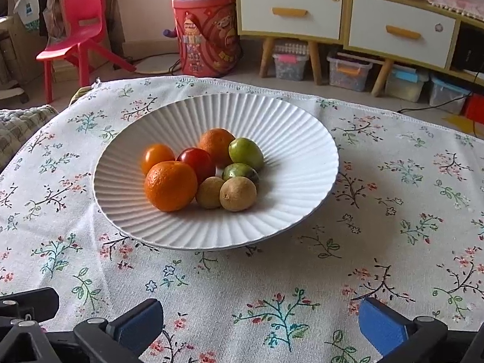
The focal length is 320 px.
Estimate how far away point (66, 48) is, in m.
0.968
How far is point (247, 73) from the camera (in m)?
1.188
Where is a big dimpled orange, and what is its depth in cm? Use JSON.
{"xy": [170, 185], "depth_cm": 22.6}
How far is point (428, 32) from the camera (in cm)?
79.9
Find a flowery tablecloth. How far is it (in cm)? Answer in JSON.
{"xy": [455, 210], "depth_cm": 27.4}
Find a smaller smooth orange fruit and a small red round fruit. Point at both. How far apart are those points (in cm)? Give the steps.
Smaller smooth orange fruit: pixel (155, 156), depth ~ 25.4 cm
Small red round fruit: pixel (198, 159), depth ~ 25.9 cm
Offset across the image ~ 3.7 cm
Depth offset = 25.9 - 25.4 = 0.5 cm
Total distance = sqrt(offset across the image**2 + depth offset**2) = sqrt(3.7**2 + 0.5**2) = 3.7 cm
